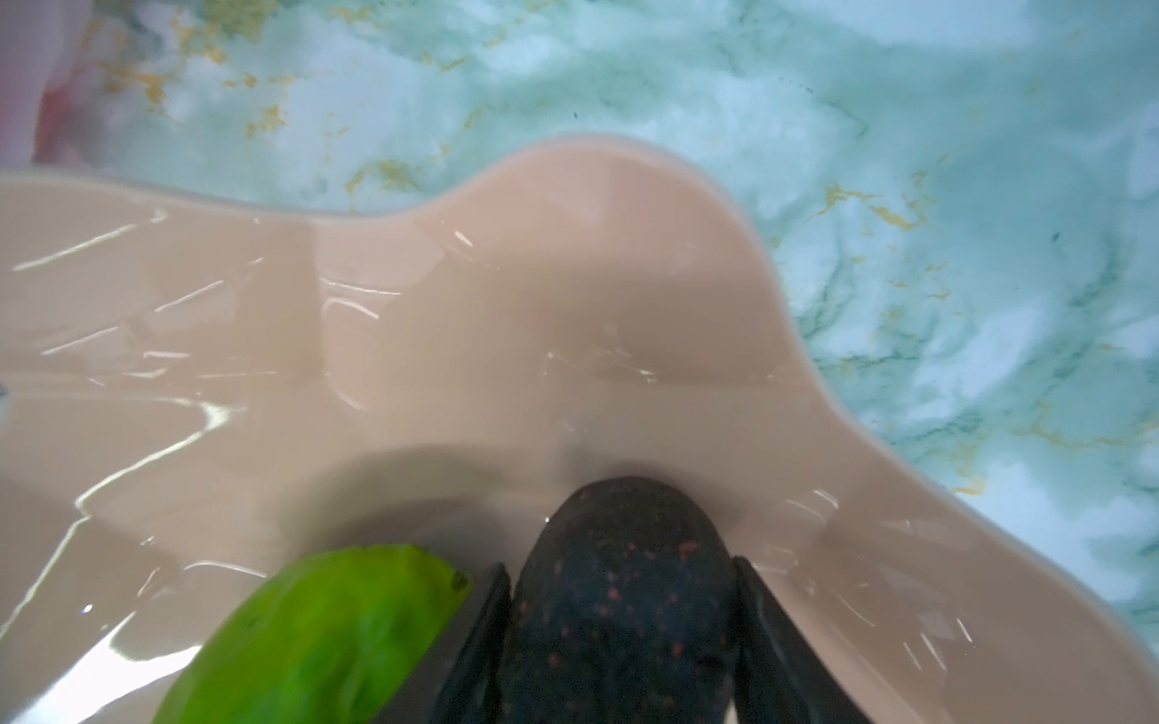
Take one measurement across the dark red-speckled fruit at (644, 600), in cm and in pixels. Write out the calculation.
Physical size ≈ 4.4 cm
Opposite edges: (513, 600), (737, 600)
Size in pixels = 737 - 513 = 224 px
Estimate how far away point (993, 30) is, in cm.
10.4
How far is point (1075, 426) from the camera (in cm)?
11.9
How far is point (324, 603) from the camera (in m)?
0.084
